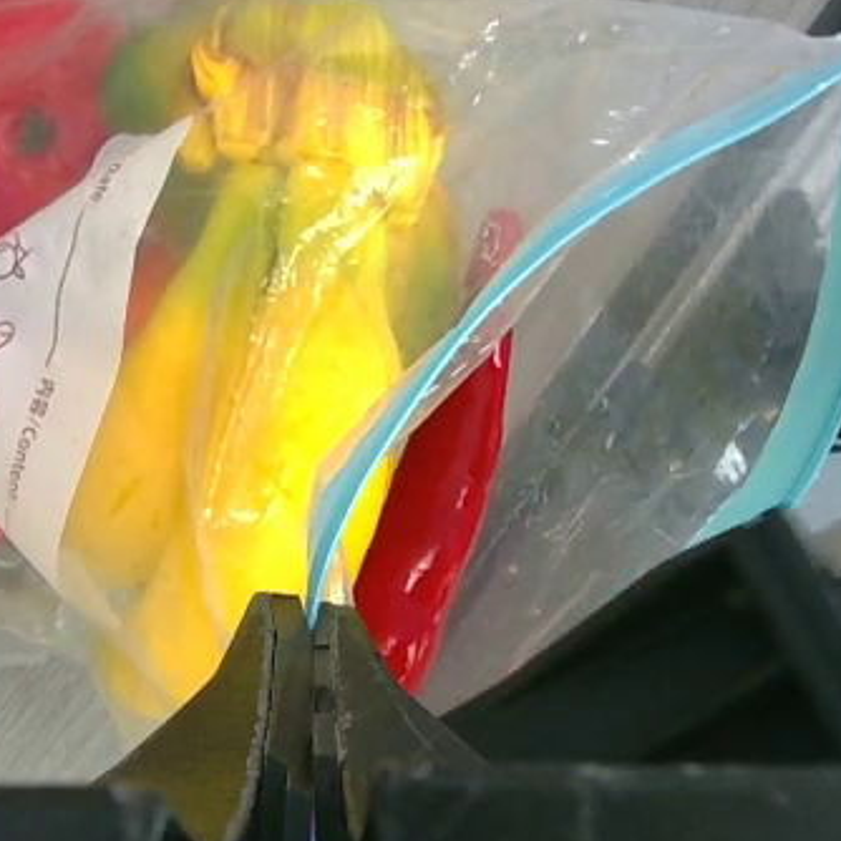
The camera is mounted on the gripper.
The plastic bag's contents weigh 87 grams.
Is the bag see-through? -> Yes, the bag is see-through.
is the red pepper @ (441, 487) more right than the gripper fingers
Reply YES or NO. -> YES
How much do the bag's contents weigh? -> The bag's contents weigh 87 grams.
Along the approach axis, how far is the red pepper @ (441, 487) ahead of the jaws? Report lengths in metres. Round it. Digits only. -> 0.08
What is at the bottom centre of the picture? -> It is the dark jaws of a gripper.
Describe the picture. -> A dark gripper is at the blue-edged opening of a clear zip bag, with yellow and red produce-like items in view.
